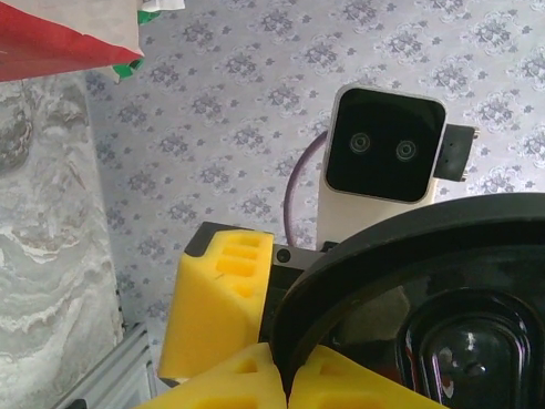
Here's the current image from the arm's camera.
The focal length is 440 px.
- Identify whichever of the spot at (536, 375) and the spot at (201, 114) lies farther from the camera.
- The spot at (201, 114)
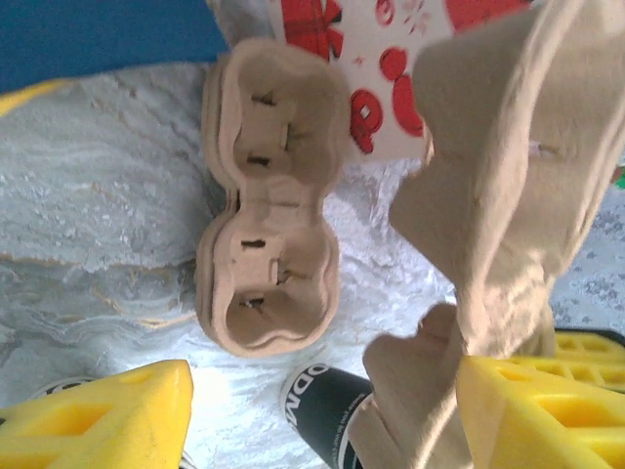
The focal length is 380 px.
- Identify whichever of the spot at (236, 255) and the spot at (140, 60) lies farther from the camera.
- The spot at (236, 255)
